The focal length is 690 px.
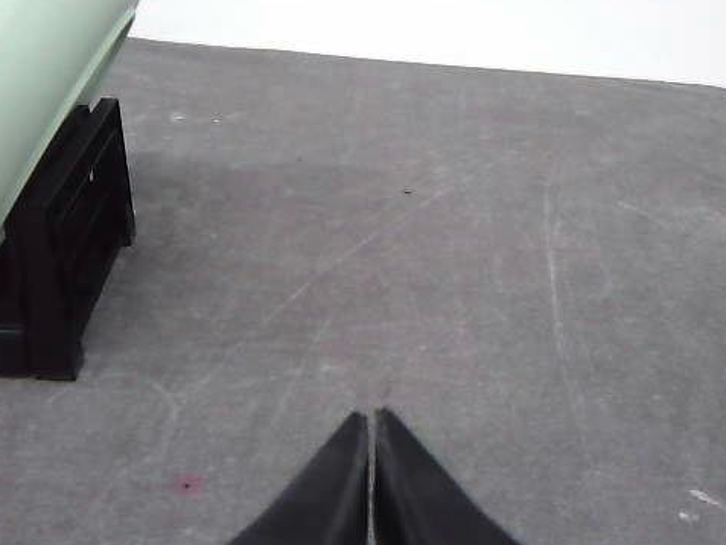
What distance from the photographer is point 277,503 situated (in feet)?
0.308

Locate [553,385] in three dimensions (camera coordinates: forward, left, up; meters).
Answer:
(0.309, -0.085, -0.051)

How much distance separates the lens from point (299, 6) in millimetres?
664

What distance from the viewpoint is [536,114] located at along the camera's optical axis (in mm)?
598

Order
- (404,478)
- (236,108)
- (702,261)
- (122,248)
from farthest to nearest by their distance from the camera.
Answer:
(236,108) → (702,261) → (122,248) → (404,478)

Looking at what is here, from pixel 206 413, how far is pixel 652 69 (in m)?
0.607

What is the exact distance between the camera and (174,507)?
0.241 meters

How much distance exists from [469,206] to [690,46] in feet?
1.286

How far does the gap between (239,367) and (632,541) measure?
0.169m

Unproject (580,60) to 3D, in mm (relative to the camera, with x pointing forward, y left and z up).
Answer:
(690, -218, 213)

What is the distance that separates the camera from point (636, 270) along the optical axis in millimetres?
397

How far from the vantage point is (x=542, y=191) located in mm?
472

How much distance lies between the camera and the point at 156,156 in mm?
466

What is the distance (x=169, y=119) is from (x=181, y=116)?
1.1 cm

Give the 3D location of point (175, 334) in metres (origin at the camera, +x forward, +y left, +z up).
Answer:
(0.317, 0.086, -0.028)

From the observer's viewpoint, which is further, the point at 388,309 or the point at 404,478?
the point at 388,309

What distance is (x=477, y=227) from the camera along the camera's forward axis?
0.423 meters

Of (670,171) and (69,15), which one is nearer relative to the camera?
(69,15)

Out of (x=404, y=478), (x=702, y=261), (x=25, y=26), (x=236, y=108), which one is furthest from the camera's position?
(x=236, y=108)

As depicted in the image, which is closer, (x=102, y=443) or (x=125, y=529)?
(x=125, y=529)

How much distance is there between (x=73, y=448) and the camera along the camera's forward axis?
25.8 centimetres

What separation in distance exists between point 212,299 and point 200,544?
0.449ft
